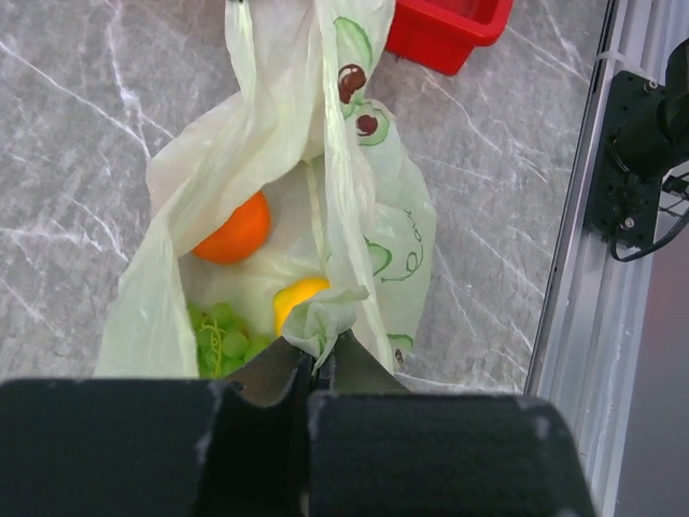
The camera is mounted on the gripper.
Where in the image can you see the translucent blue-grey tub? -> I can't find the translucent blue-grey tub in this picture.
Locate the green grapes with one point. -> (x=221, y=341)
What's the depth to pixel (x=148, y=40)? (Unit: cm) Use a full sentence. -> In this image, the depth of pixel (x=148, y=40) is roughly 40.5 centimeters.
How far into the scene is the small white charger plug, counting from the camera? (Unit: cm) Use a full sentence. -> No small white charger plug in view, so I can't say.
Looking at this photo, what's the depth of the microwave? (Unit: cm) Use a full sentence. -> I can't see the microwave here.
